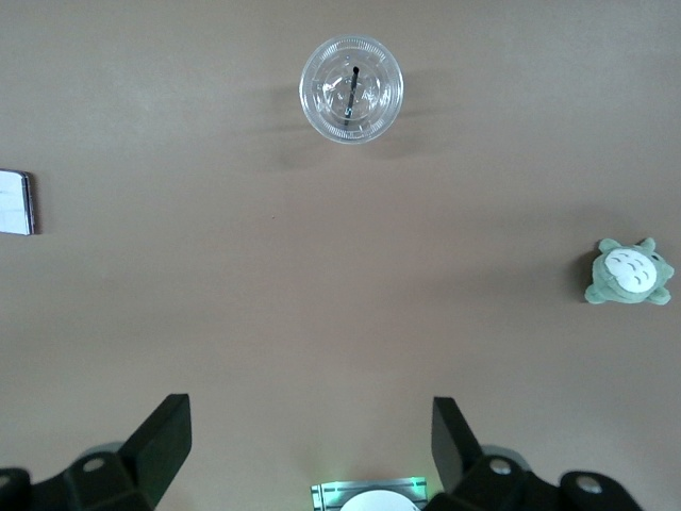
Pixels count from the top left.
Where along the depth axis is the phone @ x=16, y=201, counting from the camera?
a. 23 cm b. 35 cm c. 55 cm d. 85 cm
c
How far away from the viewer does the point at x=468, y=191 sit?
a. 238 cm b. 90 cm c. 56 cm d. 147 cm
c
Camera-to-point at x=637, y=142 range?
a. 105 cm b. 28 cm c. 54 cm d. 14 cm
c
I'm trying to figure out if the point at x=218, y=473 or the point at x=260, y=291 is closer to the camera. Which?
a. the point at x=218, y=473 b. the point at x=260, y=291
b
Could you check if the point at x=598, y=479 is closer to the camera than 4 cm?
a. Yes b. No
b
